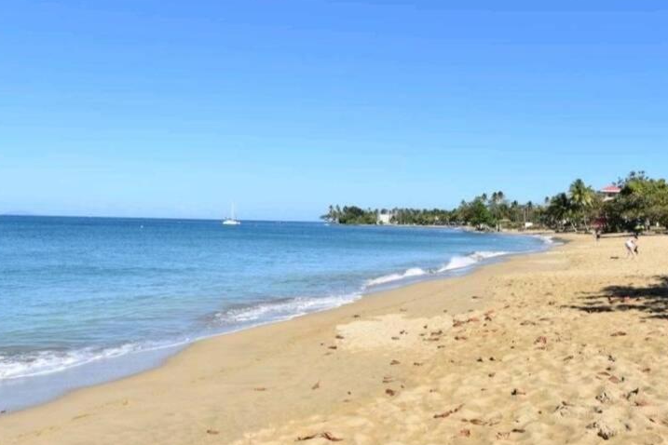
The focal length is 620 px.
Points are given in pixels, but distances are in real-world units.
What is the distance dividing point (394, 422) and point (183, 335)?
30.0 feet

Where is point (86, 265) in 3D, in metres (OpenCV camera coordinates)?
(-14.58, 2.55, 37.16)

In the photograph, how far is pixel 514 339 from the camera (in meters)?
10.5

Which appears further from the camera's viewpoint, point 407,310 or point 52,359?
point 407,310

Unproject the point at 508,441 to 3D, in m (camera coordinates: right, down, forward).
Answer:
(1.55, 1.96, 5.59)

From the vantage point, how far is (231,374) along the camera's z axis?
9.92m

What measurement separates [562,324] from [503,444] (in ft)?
21.5

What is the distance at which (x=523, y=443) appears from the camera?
18.1 feet

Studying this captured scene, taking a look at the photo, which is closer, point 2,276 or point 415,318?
point 415,318

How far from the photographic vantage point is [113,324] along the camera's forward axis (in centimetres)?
1602

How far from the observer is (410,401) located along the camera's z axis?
7.25 meters

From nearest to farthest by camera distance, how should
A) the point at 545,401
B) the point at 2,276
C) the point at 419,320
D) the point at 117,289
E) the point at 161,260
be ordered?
the point at 545,401 → the point at 419,320 → the point at 117,289 → the point at 2,276 → the point at 161,260

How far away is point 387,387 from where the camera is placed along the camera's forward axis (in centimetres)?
818

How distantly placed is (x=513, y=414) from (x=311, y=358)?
4.95m

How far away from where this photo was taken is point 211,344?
13.1 m

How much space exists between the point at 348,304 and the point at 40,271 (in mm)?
20245

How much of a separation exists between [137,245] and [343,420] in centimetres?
6460

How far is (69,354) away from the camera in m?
12.4

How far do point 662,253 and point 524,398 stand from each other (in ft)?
111

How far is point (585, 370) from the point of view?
7759 mm

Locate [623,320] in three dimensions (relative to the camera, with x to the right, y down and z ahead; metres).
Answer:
(5.26, 1.79, 11.27)

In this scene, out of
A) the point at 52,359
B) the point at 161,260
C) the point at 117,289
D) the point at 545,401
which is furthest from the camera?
the point at 161,260

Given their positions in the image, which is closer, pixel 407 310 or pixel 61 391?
pixel 61 391
